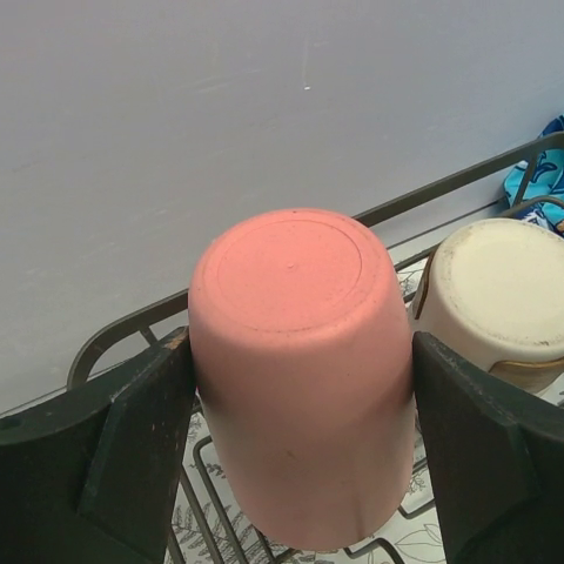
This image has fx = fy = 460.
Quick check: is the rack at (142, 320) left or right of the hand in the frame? left
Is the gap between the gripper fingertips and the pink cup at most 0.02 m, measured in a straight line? No
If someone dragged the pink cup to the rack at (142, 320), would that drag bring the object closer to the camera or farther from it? farther
